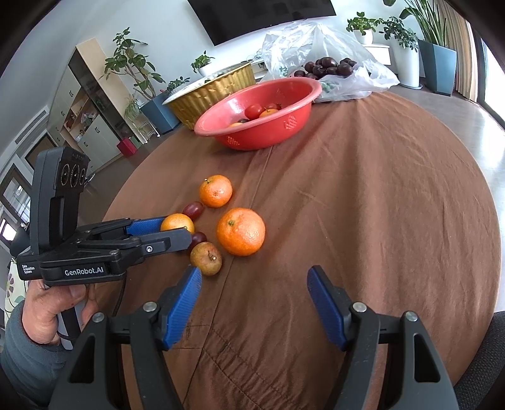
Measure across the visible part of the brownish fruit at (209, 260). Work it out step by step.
Physical span ≈ 2.9 cm
Edges: (194, 246), (219, 270)
Apparent span = √((219 − 194)² + (270 − 246)²) = 35 px
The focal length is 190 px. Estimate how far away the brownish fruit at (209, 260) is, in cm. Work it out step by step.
Depth = focal length × physical span ÷ apparent span = 190 × 2.9 ÷ 35 = 15.7 cm
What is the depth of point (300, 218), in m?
0.166
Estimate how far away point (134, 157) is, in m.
2.357
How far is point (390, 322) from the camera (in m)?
0.062
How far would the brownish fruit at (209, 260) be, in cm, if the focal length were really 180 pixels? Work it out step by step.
Depth = focal length × physical span ÷ apparent span = 180 × 2.9 ÷ 35 = 14.9 cm
